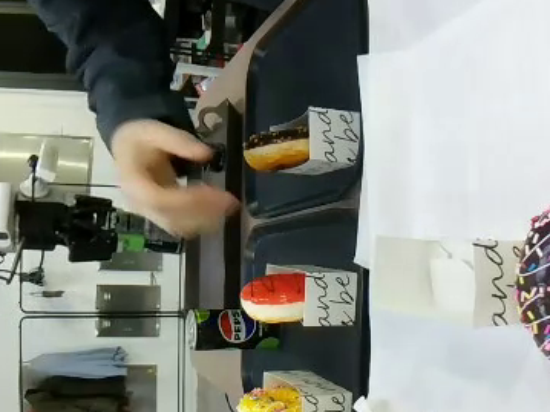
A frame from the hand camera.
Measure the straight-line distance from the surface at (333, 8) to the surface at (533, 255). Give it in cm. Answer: My estimate is 41.9 cm.
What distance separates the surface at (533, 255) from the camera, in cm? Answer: Roughly 26.5 cm.
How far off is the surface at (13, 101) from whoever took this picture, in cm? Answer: Depth: 346.8 cm.
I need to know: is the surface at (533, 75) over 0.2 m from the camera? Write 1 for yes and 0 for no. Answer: 1
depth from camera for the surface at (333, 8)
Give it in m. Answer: Its depth is about 0.598 m.
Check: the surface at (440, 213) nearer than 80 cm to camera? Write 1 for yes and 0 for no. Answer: 1
